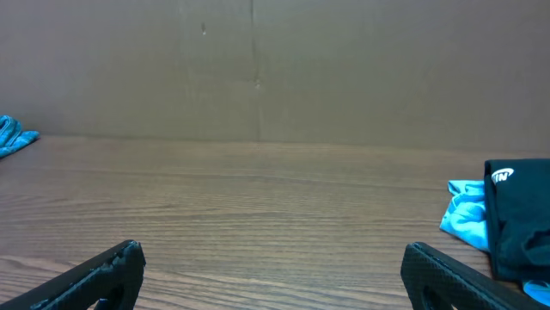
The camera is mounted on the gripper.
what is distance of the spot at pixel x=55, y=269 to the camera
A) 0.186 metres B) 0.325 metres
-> B
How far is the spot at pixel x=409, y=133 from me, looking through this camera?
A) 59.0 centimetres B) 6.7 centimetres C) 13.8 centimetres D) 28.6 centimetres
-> A
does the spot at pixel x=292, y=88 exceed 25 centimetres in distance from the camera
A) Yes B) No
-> A
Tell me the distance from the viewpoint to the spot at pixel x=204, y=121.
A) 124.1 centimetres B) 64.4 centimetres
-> B
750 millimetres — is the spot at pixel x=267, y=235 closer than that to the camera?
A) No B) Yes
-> B
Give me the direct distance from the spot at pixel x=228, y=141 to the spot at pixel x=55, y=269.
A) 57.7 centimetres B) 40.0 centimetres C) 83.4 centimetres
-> B
